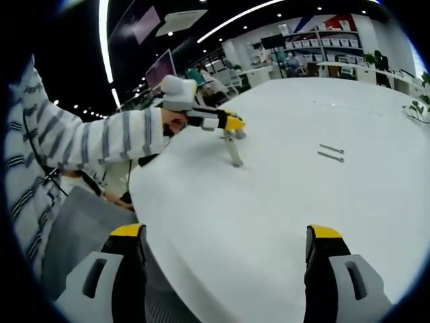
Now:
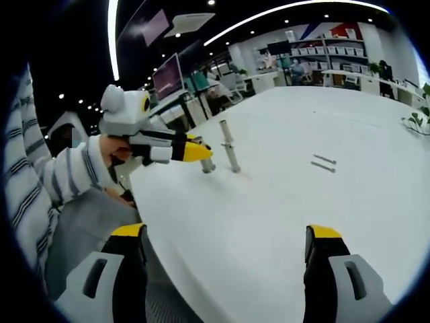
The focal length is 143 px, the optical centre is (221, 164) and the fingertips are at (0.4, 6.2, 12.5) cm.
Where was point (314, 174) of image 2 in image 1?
[321, 165]
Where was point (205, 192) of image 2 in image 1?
[206, 189]
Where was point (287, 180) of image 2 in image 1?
[293, 172]
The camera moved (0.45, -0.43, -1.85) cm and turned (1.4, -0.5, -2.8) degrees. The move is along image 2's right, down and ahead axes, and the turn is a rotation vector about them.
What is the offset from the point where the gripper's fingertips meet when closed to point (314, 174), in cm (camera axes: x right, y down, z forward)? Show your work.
In image 1: (321, 165)
Lens distortion: too large to triangulate
Estimated depth ≈ 20.9 cm
Right of the camera ≈ 16.2 cm
Down from the camera ≈ 1.7 cm
From the fingertips = (right, down, depth) - fingertips = (16.2, 1.7, 20.9) - (0.4, 6.2, 12.5) = (15.8, -4.5, 8.4) cm
If I closed now, would that point be between the fingertips? no
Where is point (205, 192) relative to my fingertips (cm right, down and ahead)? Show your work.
In image 1: (206, 189)
Lens distortion: small
Corrected for the turn = (206, 189) rotated by (-1.4, 0.5, 2.8) degrees = (206, 192)
Shift in x = 206 - 205 = 1 px, too small to triangulate
Estimated depth ≈ 26.9 cm
Right of the camera ≈ -3.1 cm
Down from the camera ≈ 5.4 cm
From the fingertips = (right, down, depth) - fingertips = (-3.1, 5.4, 26.9) - (0.4, 6.2, 12.5) = (-3.5, -0.8, 14.4) cm
If I closed now, would that point be between the fingertips? no
